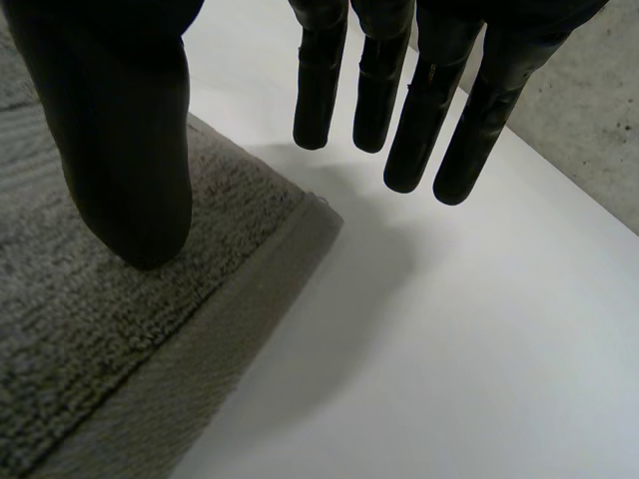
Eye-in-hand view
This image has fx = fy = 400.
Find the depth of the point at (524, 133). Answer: approximately 511 mm
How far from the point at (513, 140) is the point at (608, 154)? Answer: approximately 104 mm
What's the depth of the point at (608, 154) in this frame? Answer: approximately 456 mm
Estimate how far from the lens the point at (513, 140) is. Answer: approximately 488 mm
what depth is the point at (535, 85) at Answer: approximately 492 mm
